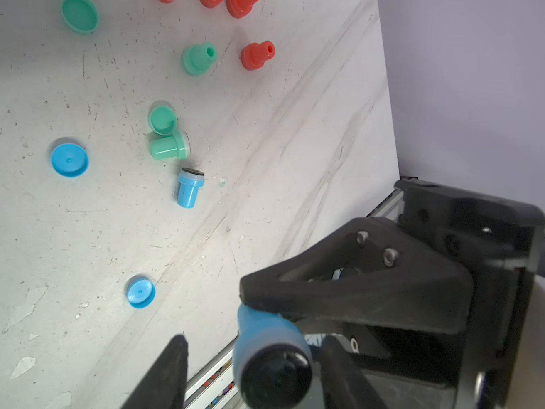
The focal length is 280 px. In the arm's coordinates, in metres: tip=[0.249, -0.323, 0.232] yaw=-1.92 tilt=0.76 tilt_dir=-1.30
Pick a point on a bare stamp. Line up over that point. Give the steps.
Bare stamp: at (265, 334)
Spot straight below the gripper: (258, 351)
Error right in the image ~ 0.001 m
Error up in the image ~ 0.007 m
Image right, in the arm's axes = (cos(yaw), sin(yaw)) = (cos(-1.92), sin(-1.92)) = (-0.342, -0.940)
Image up, in the arm's axes = (-sin(yaw), cos(yaw)) = (0.940, -0.342)
Move = error right * image right + error up * image up = 0.001 * (-0.342, -0.940) + 0.007 * (0.940, -0.342) = (0.006, -0.003) m
Target = tip + move = (0.249, -0.323) + (0.006, -0.003) = (0.255, -0.326) m
Distance to move = sqrt(0.006**2 + (-0.003)**2) = 0.007 m
Lined up before moving (within 0.02 m)? 0.007 < 0.02, so yes
